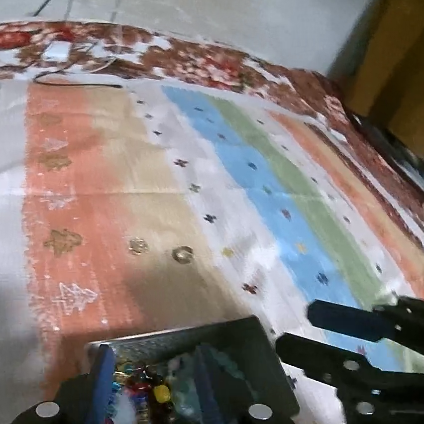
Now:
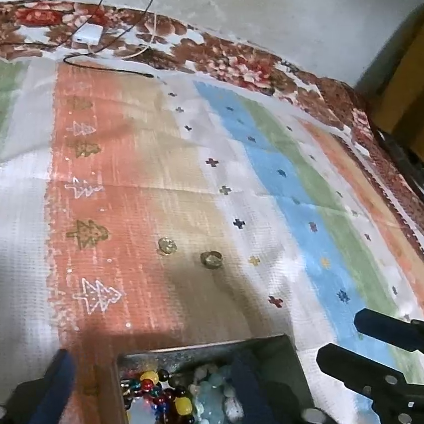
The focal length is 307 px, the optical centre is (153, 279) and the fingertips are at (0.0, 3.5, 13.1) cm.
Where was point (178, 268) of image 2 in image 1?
[151, 265]
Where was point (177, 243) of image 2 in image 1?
[149, 242]
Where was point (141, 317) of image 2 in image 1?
[116, 313]
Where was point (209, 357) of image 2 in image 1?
[182, 345]
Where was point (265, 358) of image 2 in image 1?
[241, 343]
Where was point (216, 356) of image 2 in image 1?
[186, 342]
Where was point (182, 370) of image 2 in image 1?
[159, 360]
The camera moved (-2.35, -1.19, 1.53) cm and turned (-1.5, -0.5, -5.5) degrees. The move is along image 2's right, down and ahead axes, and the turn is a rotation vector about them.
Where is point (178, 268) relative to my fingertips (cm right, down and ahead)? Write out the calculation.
In image 1: (151, 265)
Lens distortion: small
Corrected for the turn = (151, 265) rotated by (1.5, 0.5, 5.5) degrees = (155, 257)
Shift in x = 155 - 178 = -23 px
Pixels from centre = 155 - 153 = 2 px
Depth = (focal length * move right - pixels from centre * move ahead) / shift = (307 * (-2.35) - 2 * 1.53) / (-23) = (-721.45 - 3.06) / (-23) = -724.51 / (-23) = 31.5 cm
Right of the camera = (x - centre x) * depth / focal length = (178 - 153) * 31.5 / 307 = 2.6 cm
Down from the camera = (y - centre y) * depth / focal length = (268 - 279) * 31.5 / 307 = -1.1 cm
From the fingertips = (right, down, depth) - fingertips = (2.6, -1.1, 31.5) - (0.0, 3.5, 13.1) = (2.6, -4.6, 18.4) cm
Between the fingers? no
